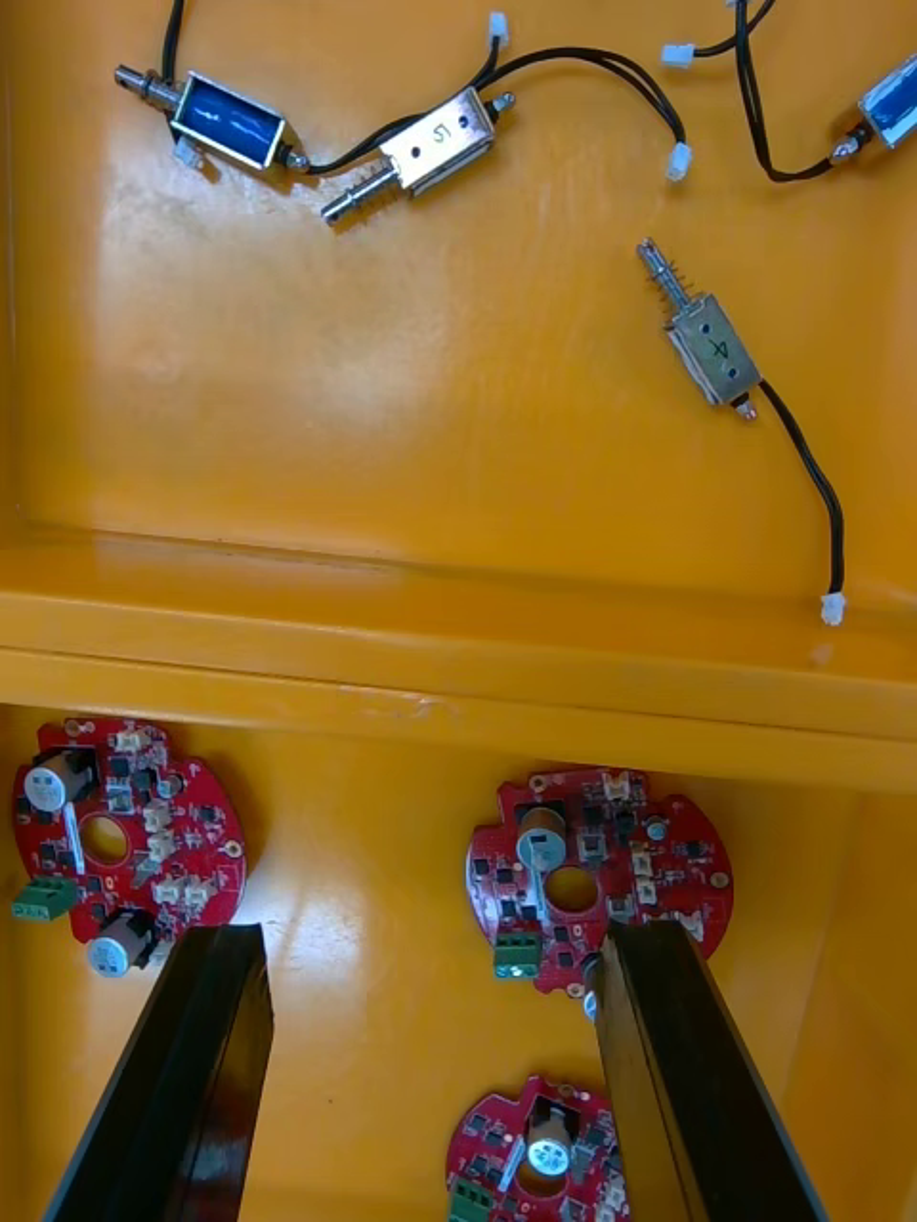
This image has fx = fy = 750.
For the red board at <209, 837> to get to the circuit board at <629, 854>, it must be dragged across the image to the right.
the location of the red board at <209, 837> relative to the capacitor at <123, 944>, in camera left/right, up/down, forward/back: 0.030 meters right, 0.037 meters up and 0.000 meters forward
